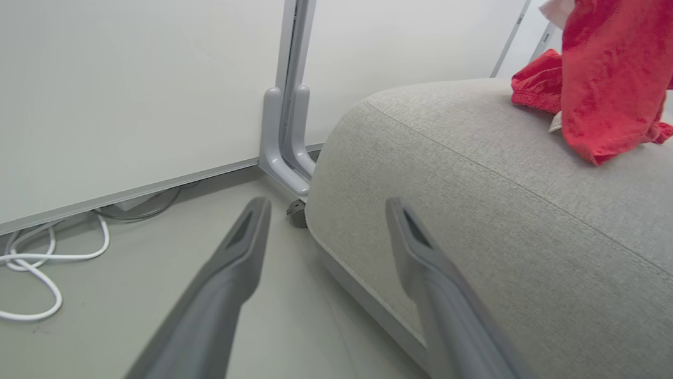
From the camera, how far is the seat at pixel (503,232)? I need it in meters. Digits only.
0.276
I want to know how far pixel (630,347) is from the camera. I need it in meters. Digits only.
0.222
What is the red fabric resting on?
The red fabric is lying on top of a grey upholstered piece of furniture.
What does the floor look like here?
It is a smooth, plain grey floor.
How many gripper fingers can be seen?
Two fingers.
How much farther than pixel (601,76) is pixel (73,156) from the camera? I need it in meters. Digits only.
0.143
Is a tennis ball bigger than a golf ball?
Yes, a tennis ball is bigger than a golf ball.
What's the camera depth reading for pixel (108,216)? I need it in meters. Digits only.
0.574
